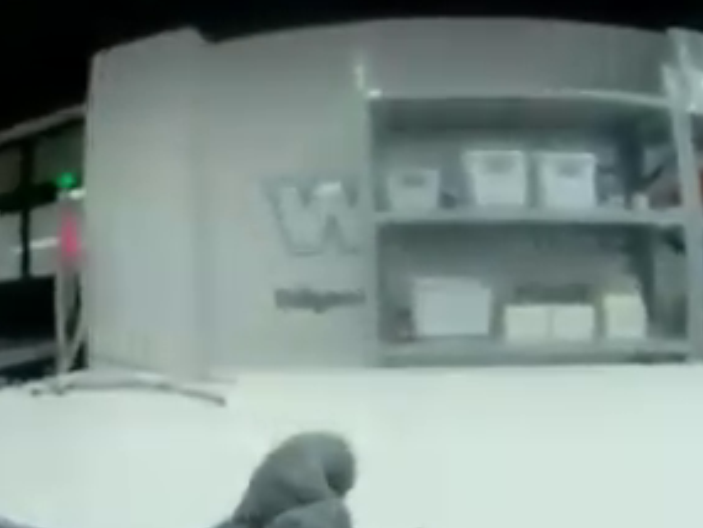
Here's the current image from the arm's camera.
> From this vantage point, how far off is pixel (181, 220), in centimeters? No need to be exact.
275 cm
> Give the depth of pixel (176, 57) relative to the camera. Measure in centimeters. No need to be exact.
284 cm
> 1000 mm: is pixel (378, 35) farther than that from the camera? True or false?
true
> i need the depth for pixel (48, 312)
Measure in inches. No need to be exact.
116 in
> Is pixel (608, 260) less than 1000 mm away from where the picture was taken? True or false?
false
